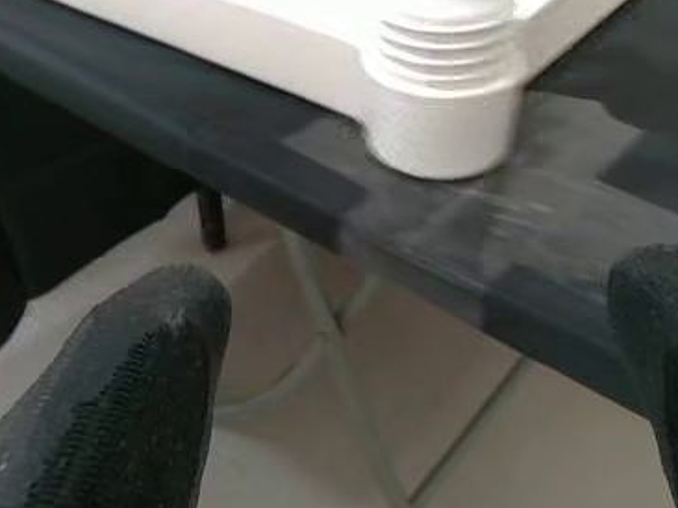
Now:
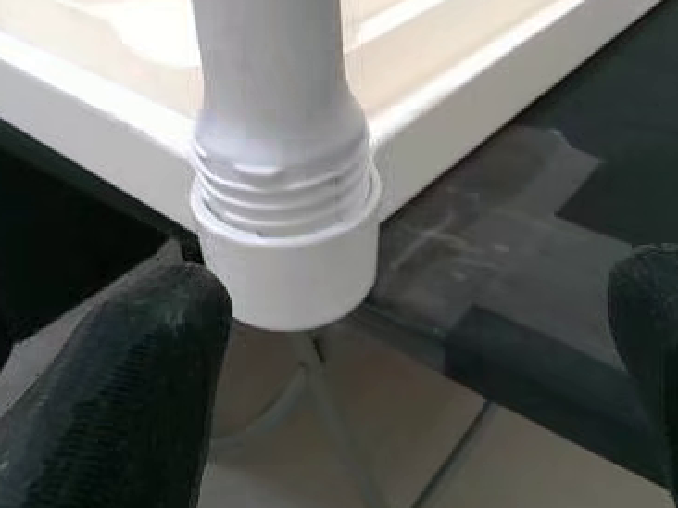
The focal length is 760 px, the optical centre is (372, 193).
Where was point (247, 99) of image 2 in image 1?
moved
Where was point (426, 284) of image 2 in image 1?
[467, 240]
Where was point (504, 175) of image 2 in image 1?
[545, 139]
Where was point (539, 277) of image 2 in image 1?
[580, 238]
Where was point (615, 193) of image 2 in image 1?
[657, 161]
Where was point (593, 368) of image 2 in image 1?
hidden
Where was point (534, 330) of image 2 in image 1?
[574, 288]
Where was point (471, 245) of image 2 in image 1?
[511, 205]
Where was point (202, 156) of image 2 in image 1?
moved
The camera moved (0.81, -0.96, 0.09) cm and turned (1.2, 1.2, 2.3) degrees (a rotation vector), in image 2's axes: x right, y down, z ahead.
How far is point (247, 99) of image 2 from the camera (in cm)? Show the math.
In image 1: it moved, so can't triangulate
Estimated depth ≈ 18.0 cm
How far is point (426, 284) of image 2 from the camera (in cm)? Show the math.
In image 1: (467, 240)
Lens distortion: small
With the camera's turn undone = (467, 240) rotated by (-1.2, -1.2, -2.3) degrees = (453, 252)
Parallax in y = 252 - 284 = -32 px
Pixels from centre = 252 - 193 = 59 px
Depth = (focal length × move down - pixels from centre × move ahead) / parallax = (760 × (-0.96) - 59 × 0.09) / (-32) = (-729.6 - 5.31) / (-32) = -734.91 / (-32) = 23.0 cm
